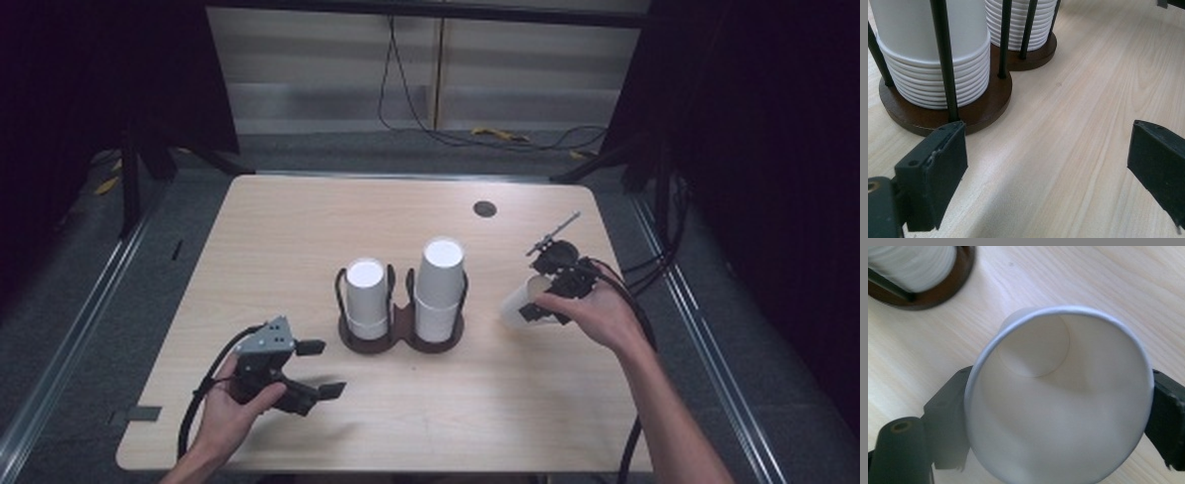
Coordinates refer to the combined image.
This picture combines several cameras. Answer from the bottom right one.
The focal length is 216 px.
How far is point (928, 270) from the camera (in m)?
0.159
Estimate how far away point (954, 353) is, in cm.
18.7
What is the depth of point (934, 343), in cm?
18.7
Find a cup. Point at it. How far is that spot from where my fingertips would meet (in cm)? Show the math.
Where the fingertips would meet: pixel (1054, 377), depth ≈ 11.2 cm
Cup: pixel (1060, 410), depth ≈ 11.7 cm
Forward = object depth - fingertip depth = 11.7 - 11.2 = 0.5 cm
Right of the fingertips ≈ 0.4 cm
Down from the fingertips ≈ 1.8 cm
Total distance = sqrt(forward^2 + right^2 + down^2) = sqrt(0.5^2 + 0.4^2 + 1.8^2) = 1.9 cm
